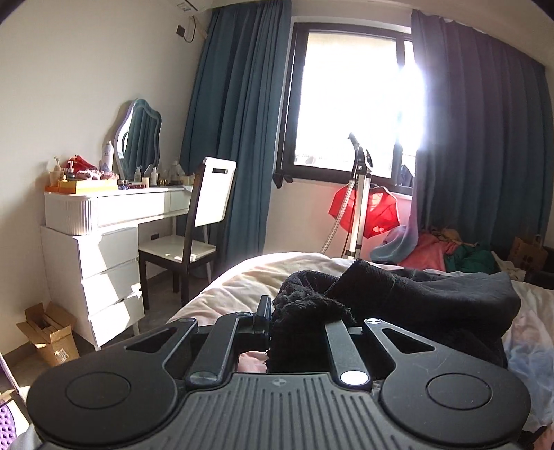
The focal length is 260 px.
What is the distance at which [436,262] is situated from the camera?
125.1 cm

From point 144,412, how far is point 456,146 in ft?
6.46

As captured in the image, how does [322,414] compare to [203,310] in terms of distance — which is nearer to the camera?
[322,414]

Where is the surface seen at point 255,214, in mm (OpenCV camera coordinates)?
(-164, -182, 1851)

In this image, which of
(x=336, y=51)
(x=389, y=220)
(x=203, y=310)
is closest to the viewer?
(x=203, y=310)

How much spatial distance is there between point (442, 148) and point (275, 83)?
1262mm

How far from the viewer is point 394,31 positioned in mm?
1474

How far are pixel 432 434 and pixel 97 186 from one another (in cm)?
119.5

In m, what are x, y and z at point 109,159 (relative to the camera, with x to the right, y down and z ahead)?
(-0.821, -0.392, 1.024)

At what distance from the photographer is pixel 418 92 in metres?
1.35

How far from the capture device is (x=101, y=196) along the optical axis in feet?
2.83

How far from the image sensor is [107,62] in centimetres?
95.9

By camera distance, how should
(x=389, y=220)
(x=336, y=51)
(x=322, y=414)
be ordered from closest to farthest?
(x=322, y=414), (x=389, y=220), (x=336, y=51)

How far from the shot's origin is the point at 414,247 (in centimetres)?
136.0

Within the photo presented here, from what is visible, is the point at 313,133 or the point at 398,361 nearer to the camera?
the point at 398,361

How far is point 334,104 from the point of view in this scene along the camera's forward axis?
70.61 inches

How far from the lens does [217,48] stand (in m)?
1.70

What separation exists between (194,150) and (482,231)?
2.30m

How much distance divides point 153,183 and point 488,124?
237.0 centimetres

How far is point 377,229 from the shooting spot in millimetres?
1411

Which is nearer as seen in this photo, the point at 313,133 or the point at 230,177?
the point at 230,177

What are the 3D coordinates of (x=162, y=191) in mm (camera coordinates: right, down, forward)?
(-616, -260, 1275)

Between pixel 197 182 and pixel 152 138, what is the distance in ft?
2.25
